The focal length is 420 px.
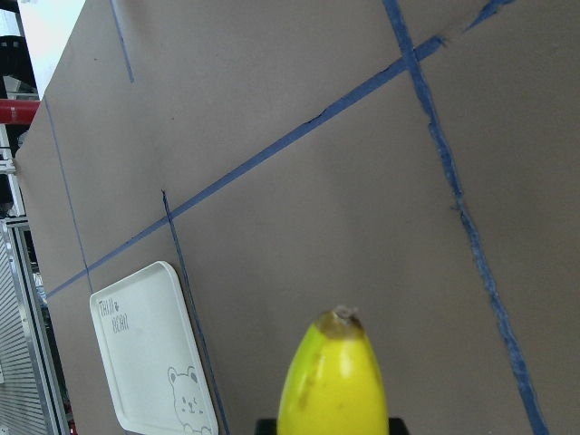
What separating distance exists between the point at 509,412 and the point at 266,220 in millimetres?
265

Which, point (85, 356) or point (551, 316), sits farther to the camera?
point (85, 356)

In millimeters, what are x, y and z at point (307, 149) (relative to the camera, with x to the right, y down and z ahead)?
(15, -60, 381)

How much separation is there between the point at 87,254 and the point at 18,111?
54.1 centimetres

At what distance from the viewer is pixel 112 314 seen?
0.798 meters

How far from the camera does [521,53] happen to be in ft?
0.811

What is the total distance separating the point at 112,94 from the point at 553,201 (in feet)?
2.073

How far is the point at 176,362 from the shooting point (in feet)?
2.059

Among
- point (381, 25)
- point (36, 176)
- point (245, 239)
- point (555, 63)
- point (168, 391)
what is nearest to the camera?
point (555, 63)

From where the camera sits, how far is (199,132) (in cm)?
50.2

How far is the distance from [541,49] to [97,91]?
669mm

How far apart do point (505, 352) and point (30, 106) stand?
126.4cm

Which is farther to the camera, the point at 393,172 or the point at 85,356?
the point at 85,356

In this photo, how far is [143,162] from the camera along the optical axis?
619 mm

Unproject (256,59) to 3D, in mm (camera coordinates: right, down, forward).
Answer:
(-35, -155, 413)

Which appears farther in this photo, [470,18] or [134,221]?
[134,221]

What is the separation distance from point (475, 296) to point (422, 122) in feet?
0.415

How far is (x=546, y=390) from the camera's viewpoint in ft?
0.861

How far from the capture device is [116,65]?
2.093ft

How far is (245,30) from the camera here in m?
0.419

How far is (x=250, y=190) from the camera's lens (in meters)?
0.448

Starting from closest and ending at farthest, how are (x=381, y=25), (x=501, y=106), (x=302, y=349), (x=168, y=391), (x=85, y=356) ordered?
(x=302, y=349)
(x=501, y=106)
(x=381, y=25)
(x=168, y=391)
(x=85, y=356)

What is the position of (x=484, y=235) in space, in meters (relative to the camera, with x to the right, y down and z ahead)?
(0.128, 0.013, 0.277)
